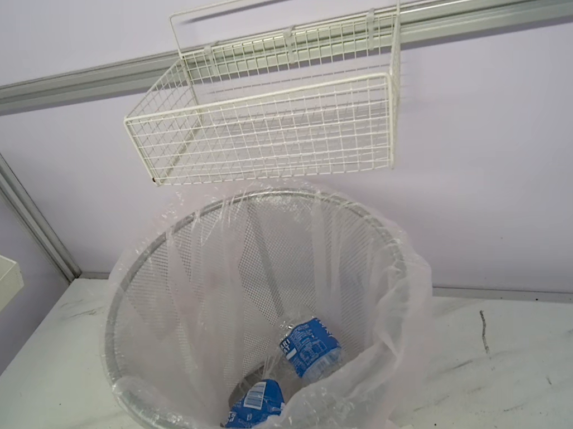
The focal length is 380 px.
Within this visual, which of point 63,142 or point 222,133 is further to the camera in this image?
point 63,142

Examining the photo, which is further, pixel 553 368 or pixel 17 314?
pixel 17 314

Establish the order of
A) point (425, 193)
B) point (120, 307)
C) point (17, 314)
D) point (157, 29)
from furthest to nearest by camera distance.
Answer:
point (17, 314) > point (425, 193) > point (157, 29) > point (120, 307)

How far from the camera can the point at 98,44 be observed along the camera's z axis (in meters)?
0.531

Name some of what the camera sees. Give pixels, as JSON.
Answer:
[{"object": "white wire basket", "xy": [266, 116]}]

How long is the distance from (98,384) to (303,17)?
612mm

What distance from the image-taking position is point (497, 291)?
2.027 feet

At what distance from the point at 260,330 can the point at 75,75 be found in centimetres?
44.1

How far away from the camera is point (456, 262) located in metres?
0.620

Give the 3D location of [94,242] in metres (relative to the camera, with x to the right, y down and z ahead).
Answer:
(-0.431, 0.059, 0.803)

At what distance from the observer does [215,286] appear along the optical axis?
45.2cm

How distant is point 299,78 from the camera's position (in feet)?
1.617

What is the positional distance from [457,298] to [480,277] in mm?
51

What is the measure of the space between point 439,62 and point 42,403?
2.517ft

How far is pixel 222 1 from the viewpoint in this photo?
463 mm

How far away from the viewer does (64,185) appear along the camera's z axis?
2.364ft

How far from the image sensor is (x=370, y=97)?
1.635 ft

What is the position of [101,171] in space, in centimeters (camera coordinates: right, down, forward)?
(-34.3, -7.3, 67.4)
